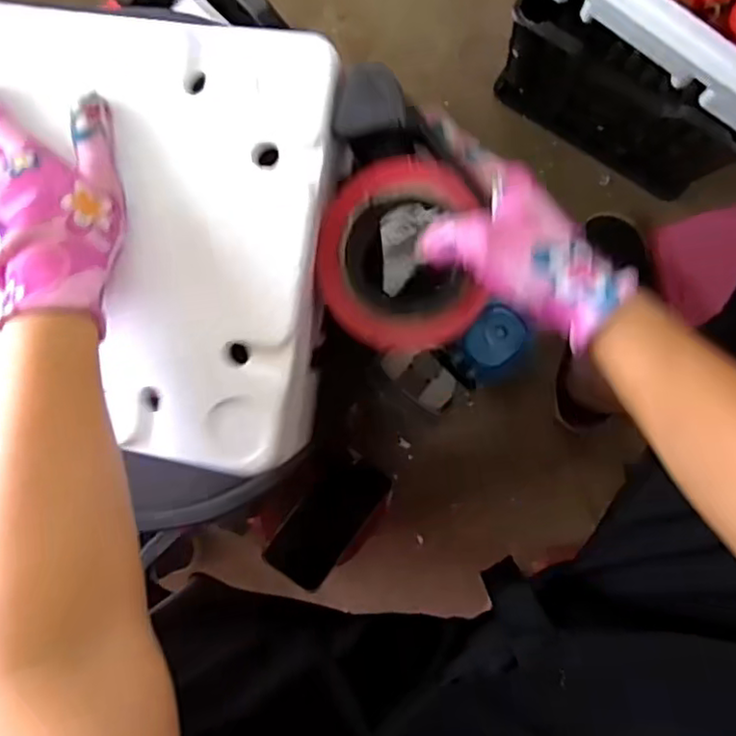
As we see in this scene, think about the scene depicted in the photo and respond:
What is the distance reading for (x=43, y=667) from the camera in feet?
0.918

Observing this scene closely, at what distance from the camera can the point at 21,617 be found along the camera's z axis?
0.281m

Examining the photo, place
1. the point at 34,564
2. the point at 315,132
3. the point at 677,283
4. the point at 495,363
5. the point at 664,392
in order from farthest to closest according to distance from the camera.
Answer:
the point at 677,283, the point at 495,363, the point at 315,132, the point at 664,392, the point at 34,564

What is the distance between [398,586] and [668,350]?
0.556 meters

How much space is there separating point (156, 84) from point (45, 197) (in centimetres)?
9.8

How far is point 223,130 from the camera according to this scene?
383mm

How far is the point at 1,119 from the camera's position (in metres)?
0.391

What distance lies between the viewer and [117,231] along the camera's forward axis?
37.5 centimetres

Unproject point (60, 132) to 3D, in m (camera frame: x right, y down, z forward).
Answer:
(-0.188, -0.144, 0.391)

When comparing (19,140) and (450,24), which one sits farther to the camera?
(450,24)

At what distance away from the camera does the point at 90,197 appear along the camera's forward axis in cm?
36.6

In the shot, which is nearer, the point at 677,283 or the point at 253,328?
the point at 253,328

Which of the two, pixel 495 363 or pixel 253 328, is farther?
pixel 495 363

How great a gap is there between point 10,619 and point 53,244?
192 millimetres

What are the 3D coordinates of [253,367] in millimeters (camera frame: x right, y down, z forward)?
(-69, 0, 387)

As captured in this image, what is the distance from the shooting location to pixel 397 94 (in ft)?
1.213

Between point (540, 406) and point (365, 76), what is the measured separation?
0.499 m

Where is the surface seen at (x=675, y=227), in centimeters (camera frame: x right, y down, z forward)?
(34.5, -15.7, 71.8)

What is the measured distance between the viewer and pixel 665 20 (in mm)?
483

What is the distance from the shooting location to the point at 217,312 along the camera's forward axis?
385mm

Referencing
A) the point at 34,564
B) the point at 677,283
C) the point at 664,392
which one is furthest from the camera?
the point at 677,283

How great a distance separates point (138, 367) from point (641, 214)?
23.92 inches

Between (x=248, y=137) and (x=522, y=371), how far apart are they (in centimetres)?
48.3
